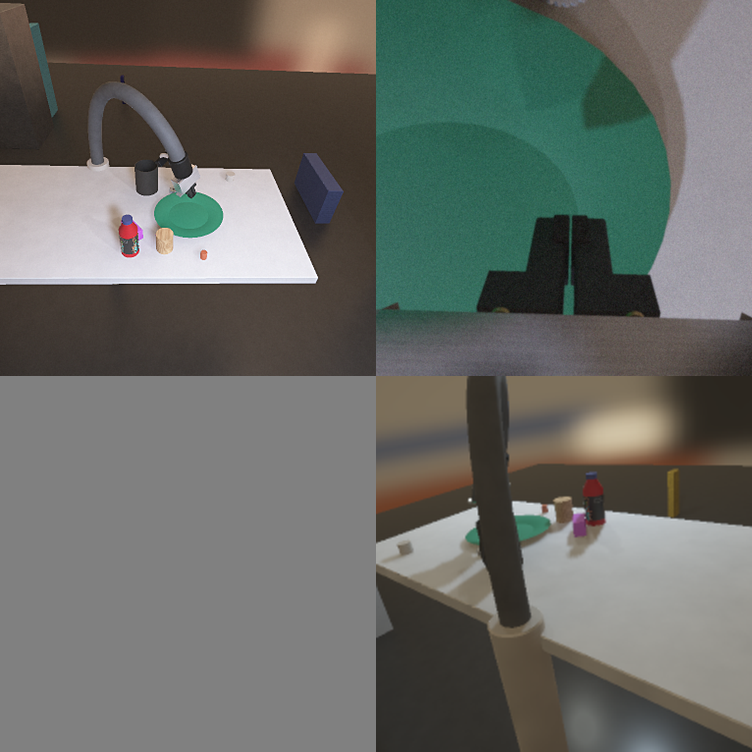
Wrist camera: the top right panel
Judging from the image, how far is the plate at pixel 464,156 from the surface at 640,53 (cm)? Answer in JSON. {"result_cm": 9.5}
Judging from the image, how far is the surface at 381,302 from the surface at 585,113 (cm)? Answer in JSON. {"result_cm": 14.6}
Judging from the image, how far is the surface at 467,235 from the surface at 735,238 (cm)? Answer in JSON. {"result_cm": 19.2}
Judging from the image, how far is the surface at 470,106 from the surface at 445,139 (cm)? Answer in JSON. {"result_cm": 1.9}
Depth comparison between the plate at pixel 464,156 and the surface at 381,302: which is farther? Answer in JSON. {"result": "surface at 381,302"}
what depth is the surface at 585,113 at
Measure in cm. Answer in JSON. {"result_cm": 16.4}
